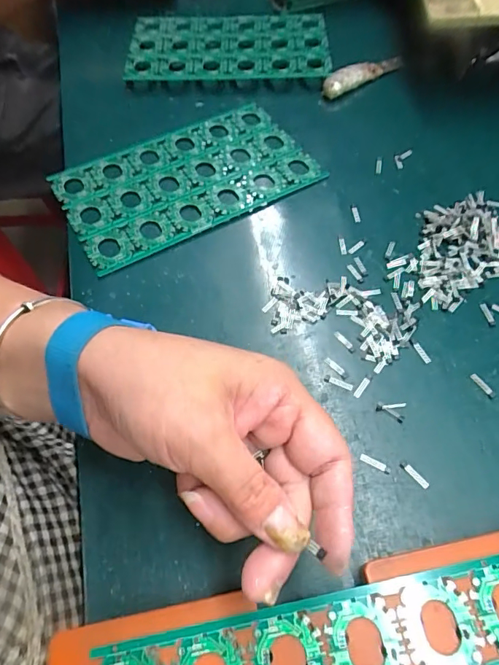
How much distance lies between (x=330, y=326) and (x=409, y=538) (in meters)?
0.14

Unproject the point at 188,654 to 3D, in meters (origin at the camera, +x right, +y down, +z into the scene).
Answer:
(-0.027, 0.141, 0.195)

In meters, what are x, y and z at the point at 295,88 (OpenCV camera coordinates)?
(0.048, -0.253, 0.464)

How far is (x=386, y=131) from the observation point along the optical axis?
1.404 ft

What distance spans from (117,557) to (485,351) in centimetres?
25.0

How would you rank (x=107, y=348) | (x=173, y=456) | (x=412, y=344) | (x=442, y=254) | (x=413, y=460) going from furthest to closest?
(x=442, y=254) > (x=412, y=344) > (x=413, y=460) > (x=107, y=348) > (x=173, y=456)

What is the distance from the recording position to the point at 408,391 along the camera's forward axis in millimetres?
274

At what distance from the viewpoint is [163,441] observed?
0.17 meters

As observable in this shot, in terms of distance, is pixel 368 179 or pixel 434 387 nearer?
pixel 434 387

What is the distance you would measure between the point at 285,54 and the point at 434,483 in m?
0.46

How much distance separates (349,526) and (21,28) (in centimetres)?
104.1

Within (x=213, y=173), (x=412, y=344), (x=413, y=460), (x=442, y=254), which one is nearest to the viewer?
(x=413, y=460)

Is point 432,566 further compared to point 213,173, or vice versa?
point 213,173

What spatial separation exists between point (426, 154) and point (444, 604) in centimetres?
35.6

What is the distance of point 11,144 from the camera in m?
0.61

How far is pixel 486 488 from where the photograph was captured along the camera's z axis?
0.24 m

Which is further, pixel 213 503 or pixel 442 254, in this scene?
pixel 442 254

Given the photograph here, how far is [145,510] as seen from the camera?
0.24m

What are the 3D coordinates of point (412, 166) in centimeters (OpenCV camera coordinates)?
(14.3, -14.6, 39.3)

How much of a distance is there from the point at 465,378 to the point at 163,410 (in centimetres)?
20.1

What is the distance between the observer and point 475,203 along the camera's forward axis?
339mm

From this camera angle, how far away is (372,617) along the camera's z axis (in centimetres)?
20.0

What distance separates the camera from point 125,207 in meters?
0.36
